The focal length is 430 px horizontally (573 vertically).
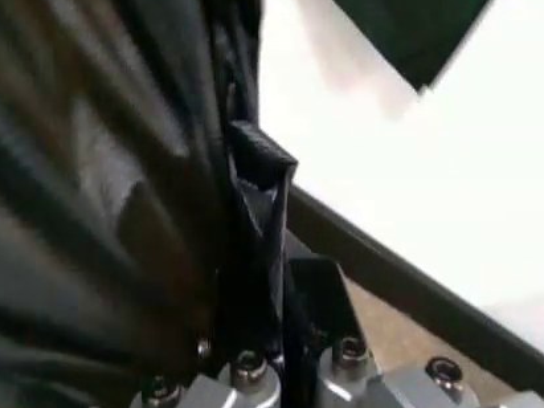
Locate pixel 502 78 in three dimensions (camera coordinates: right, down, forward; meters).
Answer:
(0.161, -0.065, 0.332)

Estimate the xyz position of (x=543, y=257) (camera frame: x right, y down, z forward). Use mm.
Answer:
(239, 37, 412)

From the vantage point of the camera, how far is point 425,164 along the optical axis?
0.387m

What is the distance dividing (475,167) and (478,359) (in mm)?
193

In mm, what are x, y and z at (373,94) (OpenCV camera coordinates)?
(80, -65, 365)

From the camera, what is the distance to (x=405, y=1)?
296mm

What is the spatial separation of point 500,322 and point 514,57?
0.767 feet

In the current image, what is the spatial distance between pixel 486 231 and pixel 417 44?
17.0cm

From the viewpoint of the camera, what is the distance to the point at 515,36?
1.030 feet

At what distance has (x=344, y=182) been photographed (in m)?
0.421

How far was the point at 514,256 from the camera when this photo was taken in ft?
1.370

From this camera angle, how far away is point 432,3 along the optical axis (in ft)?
0.946

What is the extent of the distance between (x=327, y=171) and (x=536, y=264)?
197 mm

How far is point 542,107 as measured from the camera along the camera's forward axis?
1.112 feet

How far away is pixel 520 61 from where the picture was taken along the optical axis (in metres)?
0.323

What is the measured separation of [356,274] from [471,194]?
0.444 feet

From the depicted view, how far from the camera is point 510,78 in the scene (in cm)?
33.1

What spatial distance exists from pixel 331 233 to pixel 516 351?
21.4 centimetres
